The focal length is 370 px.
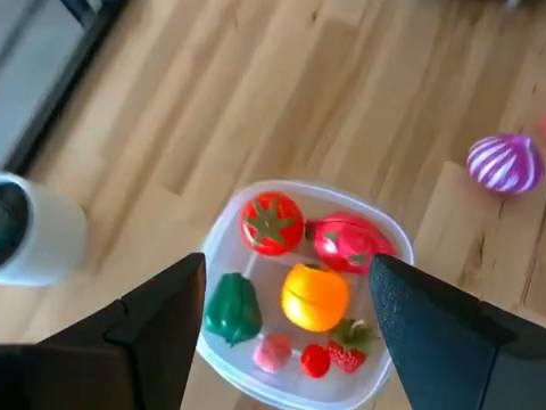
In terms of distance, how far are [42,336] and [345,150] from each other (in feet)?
1.11

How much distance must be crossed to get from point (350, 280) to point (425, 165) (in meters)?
0.12

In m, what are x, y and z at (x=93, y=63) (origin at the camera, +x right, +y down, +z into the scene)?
(-0.206, -0.163, 0.416)

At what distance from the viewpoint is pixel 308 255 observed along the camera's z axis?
1.053 feet

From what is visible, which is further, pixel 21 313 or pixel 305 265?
pixel 21 313

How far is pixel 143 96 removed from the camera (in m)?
0.39

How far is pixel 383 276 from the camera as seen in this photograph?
9.7 centimetres

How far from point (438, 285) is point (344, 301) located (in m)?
0.20

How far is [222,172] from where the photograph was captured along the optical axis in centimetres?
35.8

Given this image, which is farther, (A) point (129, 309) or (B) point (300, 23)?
(B) point (300, 23)

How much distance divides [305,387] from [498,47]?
354 millimetres

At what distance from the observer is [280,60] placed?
1.252ft

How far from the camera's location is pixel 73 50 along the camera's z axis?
40.5 cm

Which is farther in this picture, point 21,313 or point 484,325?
point 21,313

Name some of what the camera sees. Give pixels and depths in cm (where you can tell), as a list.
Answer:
- strawberry (349, 346): 27.7 cm
- clear tupperware (307, 188)
- tomato (271, 220): 29.1 cm
- orange-yellow fruit (315, 292): 27.1 cm
- green pepper (233, 308): 28.7 cm

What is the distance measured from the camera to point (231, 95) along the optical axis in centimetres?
37.9

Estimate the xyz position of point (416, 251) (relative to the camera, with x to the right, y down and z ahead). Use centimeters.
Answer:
(12.1, 3.9, 31.2)

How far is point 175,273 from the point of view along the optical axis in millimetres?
88
